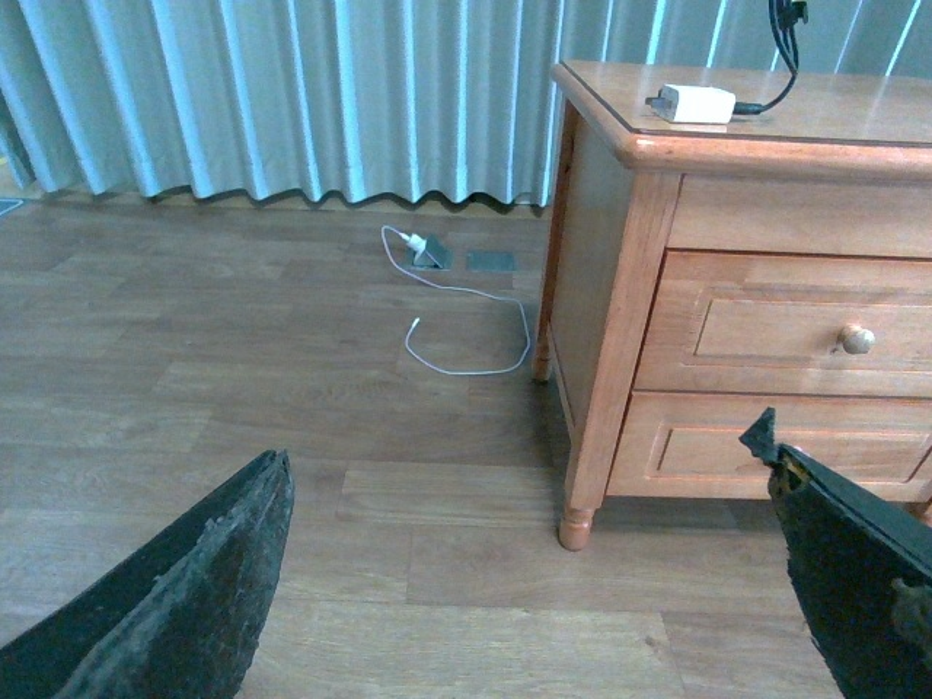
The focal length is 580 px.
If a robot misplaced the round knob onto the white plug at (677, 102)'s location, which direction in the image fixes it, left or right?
Right
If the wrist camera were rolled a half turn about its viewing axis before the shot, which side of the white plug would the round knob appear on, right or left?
Left
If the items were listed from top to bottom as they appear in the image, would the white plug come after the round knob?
No
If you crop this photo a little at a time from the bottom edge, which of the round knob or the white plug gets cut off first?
The round knob
